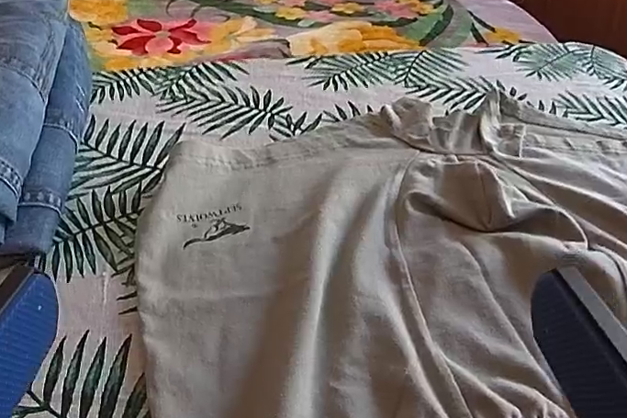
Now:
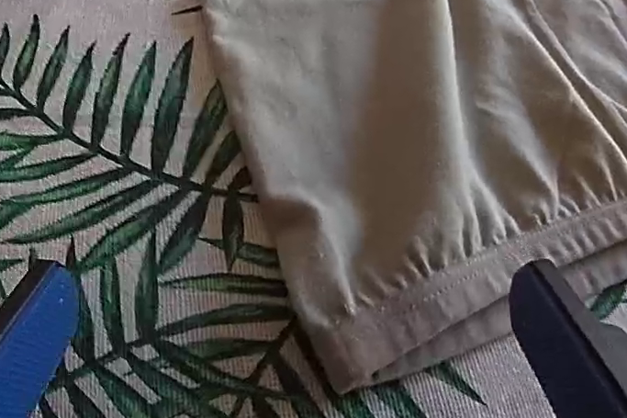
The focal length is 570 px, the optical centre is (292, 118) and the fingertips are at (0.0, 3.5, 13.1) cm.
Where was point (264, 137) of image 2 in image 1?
[166, 416]
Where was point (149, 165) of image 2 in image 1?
out of view
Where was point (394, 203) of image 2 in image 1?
out of view
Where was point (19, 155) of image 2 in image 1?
out of view
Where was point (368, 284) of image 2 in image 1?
out of view
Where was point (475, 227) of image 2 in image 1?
out of view
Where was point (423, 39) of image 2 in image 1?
[293, 333]
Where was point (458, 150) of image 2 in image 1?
out of view
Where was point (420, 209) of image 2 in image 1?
out of view
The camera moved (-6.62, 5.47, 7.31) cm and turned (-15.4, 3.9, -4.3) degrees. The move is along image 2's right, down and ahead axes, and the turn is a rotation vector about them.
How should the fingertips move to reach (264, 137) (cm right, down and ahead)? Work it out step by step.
Same point in image 1: (166, 416)
Lens distortion: too large to triangulate
Estimated depth ~ 15.6 cm
Right of the camera = (x - centre x) * depth / focal length = (264 - 292) * 15.6 / 570 = -0.8 cm
Down from the camera = (y - centre y) * depth / focal length = (137 - 118) * 15.6 / 570 = 0.5 cm
From the fingertips = (right, down, depth) - fingertips = (-0.8, 0.5, 15.6) - (0.0, 3.5, 13.1) = (-0.8, -3.0, 2.5) cm
If I closed now, would that point be between the fingertips? no
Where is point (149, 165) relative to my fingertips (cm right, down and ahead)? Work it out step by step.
Same point in image 1: out of view, so can't triangulate
Estimated depth ~ 15.1 cm
Right of the camera = (x - centre x) * depth / focal length = (149 - 292) * 15.1 / 570 = -3.8 cm
Down from the camera = (y - centre y) * depth / focal length = (165 - 118) * 15.1 / 570 = 1.2 cm
From the fingertips = (right, down, depth) - fingertips = (-3.8, 1.2, 15.1) - (0.0, 3.5, 13.1) = (-3.8, -2.3, 2.0) cm
If I closed now, would that point be between the fingertips? no
